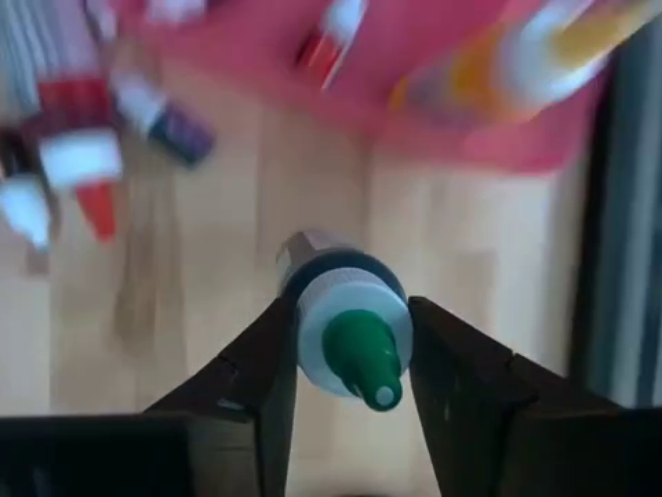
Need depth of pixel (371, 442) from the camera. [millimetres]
242 mm
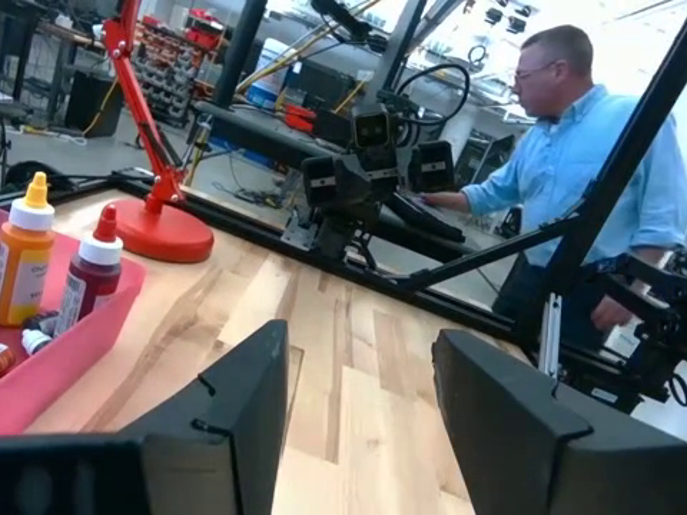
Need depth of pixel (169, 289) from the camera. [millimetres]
401 mm
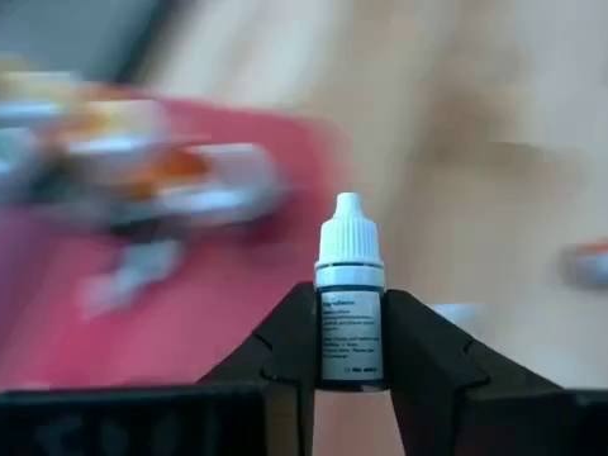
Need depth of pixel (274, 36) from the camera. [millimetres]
294 mm
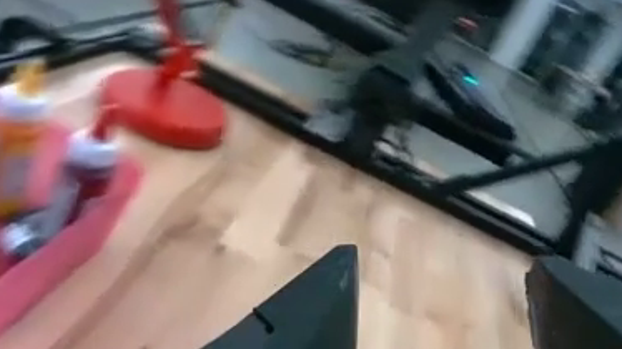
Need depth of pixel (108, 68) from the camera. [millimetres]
574 mm
